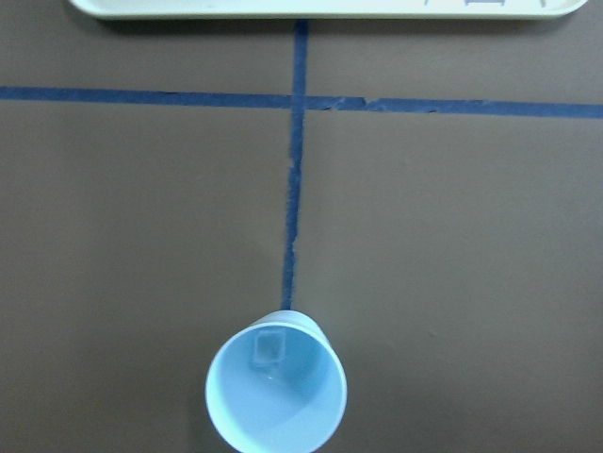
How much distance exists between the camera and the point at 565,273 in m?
0.313

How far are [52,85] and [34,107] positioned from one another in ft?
0.069

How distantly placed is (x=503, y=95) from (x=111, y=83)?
0.284 metres

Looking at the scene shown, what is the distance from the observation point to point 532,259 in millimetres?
314

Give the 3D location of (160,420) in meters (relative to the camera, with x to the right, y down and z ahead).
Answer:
(-0.106, 0.145, 0.324)

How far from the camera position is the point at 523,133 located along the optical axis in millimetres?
312

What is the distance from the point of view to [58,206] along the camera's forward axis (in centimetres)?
32.3

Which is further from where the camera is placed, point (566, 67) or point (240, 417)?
point (566, 67)

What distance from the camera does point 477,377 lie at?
0.317 meters

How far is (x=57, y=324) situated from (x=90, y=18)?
0.745 feet

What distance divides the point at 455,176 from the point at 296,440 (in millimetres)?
205

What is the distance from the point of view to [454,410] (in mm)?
317

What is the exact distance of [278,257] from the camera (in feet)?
1.047

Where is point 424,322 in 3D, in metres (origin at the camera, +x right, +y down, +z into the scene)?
(0.089, 0.071, 0.317)

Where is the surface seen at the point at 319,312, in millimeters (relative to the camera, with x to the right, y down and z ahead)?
(13, 64, 319)

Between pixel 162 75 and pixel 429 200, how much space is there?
214 millimetres

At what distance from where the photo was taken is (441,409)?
31.8 centimetres

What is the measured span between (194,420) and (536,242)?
0.925ft

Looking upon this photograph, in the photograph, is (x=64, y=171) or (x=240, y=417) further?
(x=64, y=171)

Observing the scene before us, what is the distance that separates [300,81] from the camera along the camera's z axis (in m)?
0.316
